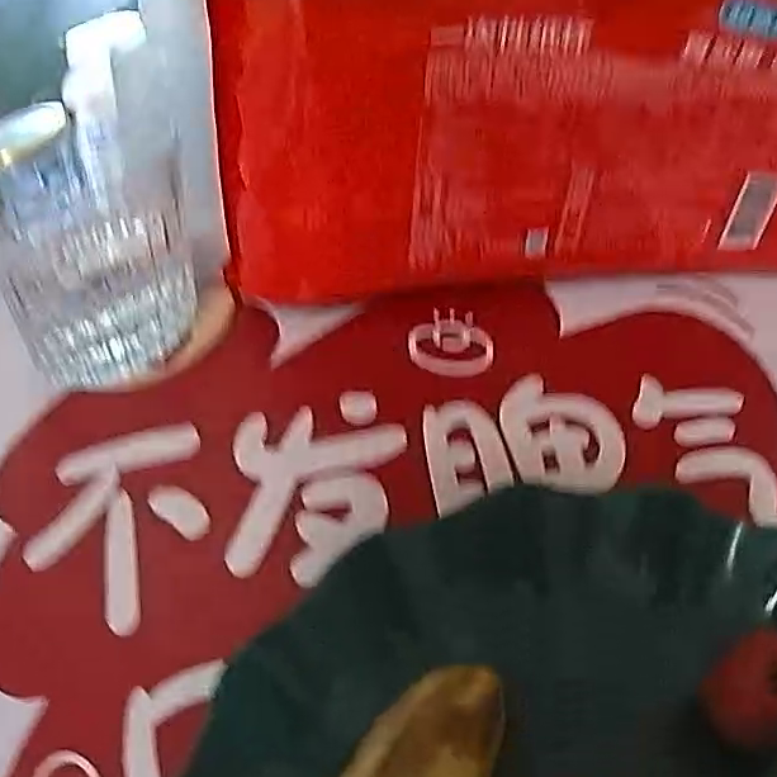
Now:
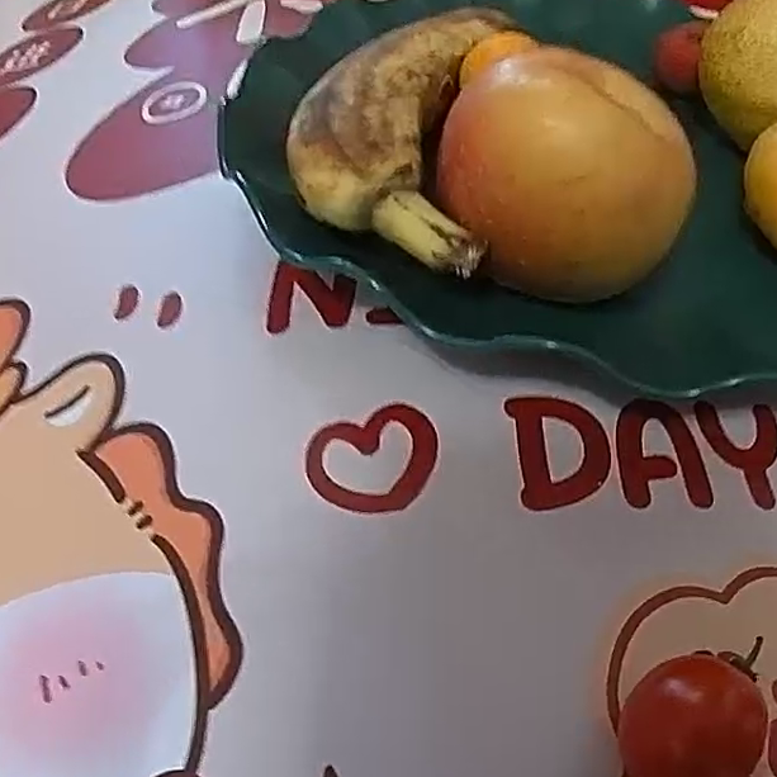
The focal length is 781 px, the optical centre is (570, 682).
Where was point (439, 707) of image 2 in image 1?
out of view
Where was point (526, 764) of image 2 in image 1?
out of view
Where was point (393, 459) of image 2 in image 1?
out of view
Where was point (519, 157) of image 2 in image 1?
out of view
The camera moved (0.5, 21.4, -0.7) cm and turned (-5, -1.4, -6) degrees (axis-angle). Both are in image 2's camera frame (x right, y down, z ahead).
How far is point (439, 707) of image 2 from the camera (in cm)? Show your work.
Same point in image 1: out of view, so can't triangulate
Estimated depth ≈ 14.9 cm
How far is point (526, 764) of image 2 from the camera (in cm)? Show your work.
Same point in image 1: out of view, so can't triangulate
Estimated depth ≈ 14.9 cm
